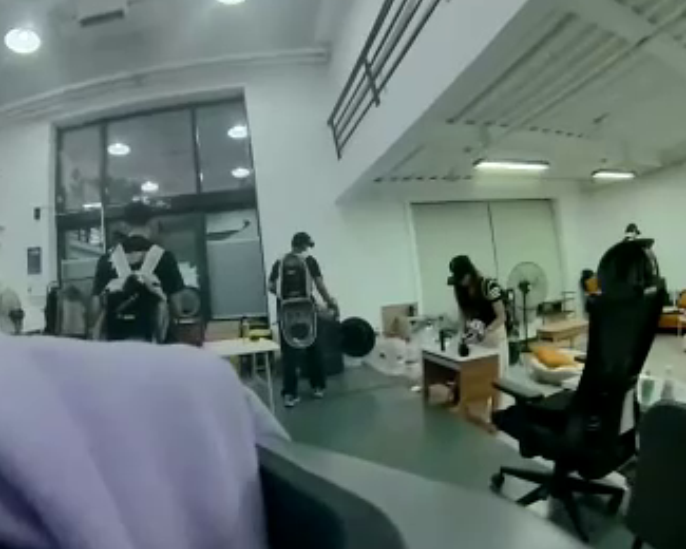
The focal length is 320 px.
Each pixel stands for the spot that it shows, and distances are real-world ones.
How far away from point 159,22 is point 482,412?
20.479 feet

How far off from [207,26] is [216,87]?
1.08 m

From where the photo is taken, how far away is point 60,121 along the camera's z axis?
12.897 ft

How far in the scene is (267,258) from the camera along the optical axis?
501.6cm

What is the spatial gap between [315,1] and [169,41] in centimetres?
236.4

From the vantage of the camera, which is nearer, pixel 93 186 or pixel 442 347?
pixel 442 347

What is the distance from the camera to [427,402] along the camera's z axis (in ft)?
10.41

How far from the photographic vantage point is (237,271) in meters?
5.07

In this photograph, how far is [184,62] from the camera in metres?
4.32

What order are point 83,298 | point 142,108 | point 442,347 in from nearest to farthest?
point 442,347 → point 83,298 → point 142,108

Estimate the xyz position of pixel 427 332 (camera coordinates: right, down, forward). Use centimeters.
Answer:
(82.2, 54.6, 323.7)

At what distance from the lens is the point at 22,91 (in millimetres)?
3302

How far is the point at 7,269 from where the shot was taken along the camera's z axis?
133.05 inches

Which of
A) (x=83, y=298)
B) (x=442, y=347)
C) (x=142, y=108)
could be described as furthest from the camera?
(x=142, y=108)

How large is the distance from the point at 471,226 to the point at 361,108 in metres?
2.97

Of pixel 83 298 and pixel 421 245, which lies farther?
pixel 421 245

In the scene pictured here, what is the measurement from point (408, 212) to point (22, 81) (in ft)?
23.75

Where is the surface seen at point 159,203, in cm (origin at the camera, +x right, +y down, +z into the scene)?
(-301.7, -125.1, 469.9)

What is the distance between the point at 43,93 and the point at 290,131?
15.065 ft

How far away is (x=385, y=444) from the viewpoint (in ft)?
7.59

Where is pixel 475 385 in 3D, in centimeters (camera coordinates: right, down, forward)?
(114.1, 89.0, 273.2)

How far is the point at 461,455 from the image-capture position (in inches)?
82.73
